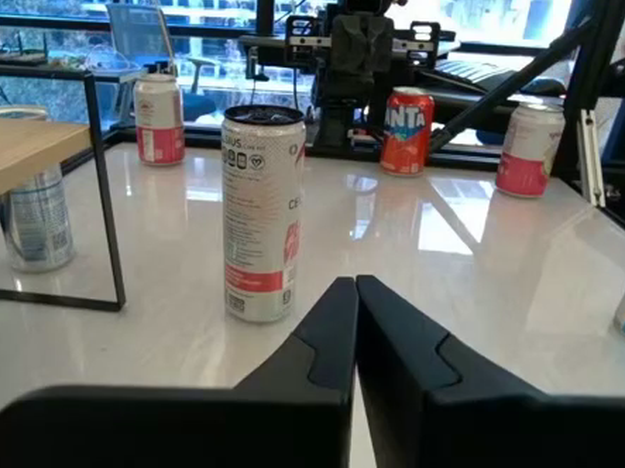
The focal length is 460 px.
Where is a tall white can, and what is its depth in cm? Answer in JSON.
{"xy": [263, 214], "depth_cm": 30.8}
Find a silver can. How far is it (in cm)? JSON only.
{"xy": [33, 226], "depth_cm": 38.3}
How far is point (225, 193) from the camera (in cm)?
31.3
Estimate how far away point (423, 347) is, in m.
0.069
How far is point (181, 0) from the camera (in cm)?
324.0
